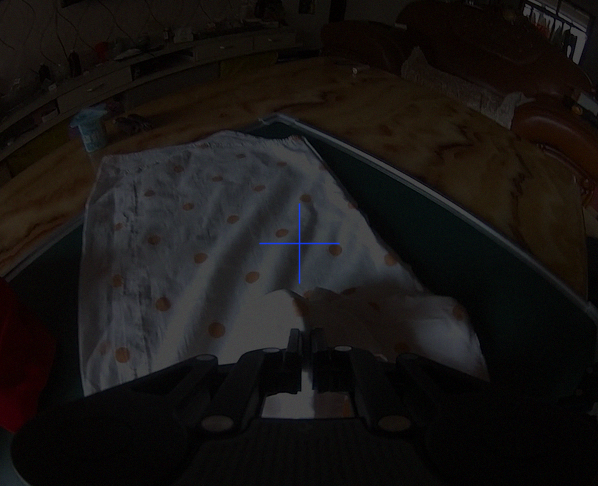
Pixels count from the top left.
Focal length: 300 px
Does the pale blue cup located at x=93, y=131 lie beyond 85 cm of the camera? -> no
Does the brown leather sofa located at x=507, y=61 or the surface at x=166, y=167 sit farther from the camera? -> Of the brown leather sofa located at x=507, y=61 and the surface at x=166, y=167, the one sitting further away is the brown leather sofa located at x=507, y=61.
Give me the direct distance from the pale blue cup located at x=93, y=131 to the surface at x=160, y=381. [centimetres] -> The real-world distance between the pale blue cup located at x=93, y=131 and the surface at x=160, y=381 is approximately 50 cm.
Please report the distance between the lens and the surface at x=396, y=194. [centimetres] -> The surface at x=396, y=194 has a depth from the camera of 35 cm.
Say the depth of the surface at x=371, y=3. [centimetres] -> The estimated depth of the surface at x=371, y=3 from the camera is 284 cm.
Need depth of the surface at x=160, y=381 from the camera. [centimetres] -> The estimated depth of the surface at x=160, y=381 from the camera is 7 cm.
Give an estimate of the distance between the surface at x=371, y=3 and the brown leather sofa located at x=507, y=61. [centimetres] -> Going straight from the surface at x=371, y=3 to the brown leather sofa located at x=507, y=61 covers 252 cm.
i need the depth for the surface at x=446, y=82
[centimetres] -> In camera coordinates, the surface at x=446, y=82 has a depth of 124 cm.
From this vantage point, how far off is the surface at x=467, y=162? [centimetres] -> The camera depth at the surface at x=467, y=162 is 46 cm.
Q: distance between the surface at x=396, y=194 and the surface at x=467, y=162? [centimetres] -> The 3D distance between the surface at x=396, y=194 and the surface at x=467, y=162 comes to 23 cm.
